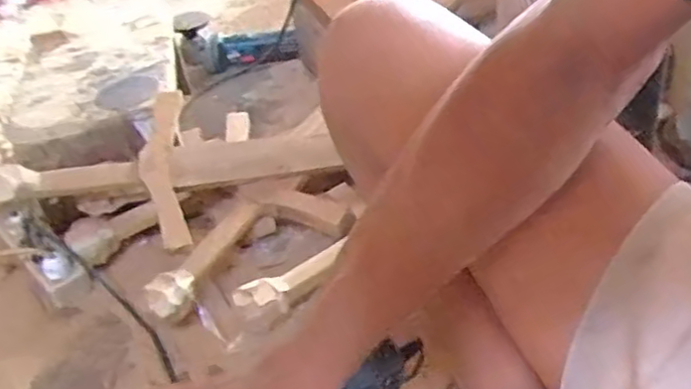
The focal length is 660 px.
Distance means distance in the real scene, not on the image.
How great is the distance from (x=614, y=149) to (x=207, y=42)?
3.623 feet

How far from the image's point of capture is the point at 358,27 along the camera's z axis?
45.8 centimetres

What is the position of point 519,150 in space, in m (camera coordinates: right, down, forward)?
(0.095, -0.024, 0.359)

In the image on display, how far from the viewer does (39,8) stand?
1847 mm

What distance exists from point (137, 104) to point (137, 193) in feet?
0.418

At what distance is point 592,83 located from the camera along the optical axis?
1.147ft

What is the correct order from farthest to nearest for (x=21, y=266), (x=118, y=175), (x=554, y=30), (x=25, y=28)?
1. (x=25, y=28)
2. (x=21, y=266)
3. (x=118, y=175)
4. (x=554, y=30)

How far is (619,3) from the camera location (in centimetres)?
33.6

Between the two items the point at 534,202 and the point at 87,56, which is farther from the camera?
the point at 87,56

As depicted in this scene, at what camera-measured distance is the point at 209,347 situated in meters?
0.784

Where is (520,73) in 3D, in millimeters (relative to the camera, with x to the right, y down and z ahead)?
(94, -65, 353)

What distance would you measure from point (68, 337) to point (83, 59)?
45.2 cm

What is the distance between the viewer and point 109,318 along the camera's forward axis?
864 millimetres

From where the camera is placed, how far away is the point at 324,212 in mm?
820

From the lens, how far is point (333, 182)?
87.8cm

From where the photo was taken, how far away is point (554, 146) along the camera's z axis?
360 mm

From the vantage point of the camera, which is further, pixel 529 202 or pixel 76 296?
pixel 76 296

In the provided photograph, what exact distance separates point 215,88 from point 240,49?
0.098 metres

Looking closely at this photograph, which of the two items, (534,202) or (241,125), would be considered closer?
(534,202)

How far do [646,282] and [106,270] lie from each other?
0.736 m

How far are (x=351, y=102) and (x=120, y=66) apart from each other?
0.655m

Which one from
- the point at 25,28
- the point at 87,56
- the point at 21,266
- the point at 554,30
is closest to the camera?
the point at 554,30

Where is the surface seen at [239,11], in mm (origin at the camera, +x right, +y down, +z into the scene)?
(-271, -470, 1690)
